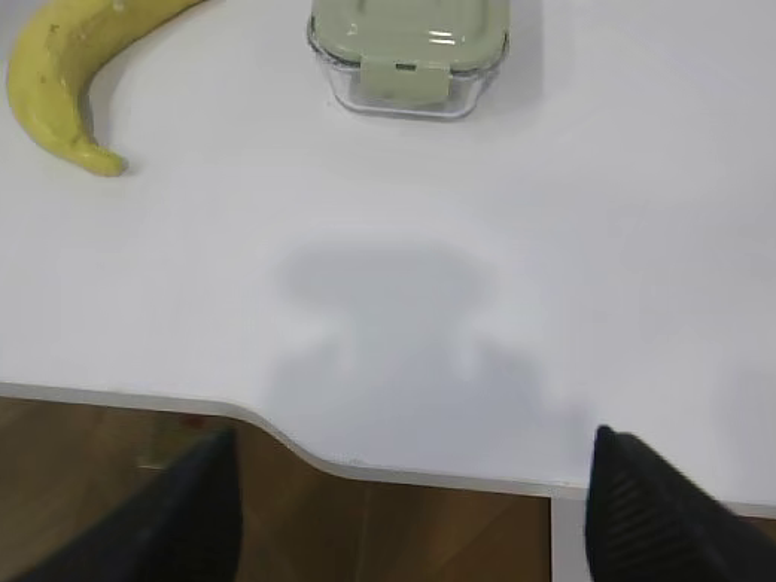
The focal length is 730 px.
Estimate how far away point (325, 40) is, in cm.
37.3
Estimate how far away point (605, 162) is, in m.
0.41
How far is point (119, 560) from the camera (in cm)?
8.2
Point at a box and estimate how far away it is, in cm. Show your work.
Pixel: (408, 52)
Endpoints: (319, 60), (504, 60)
Apparent size = 504 - 319 = 185 px
True size ≈ 9.5 cm
Distance from the camera = focal length × true size / apparent size = 730 × 9.5 / 185 = 37.5 cm
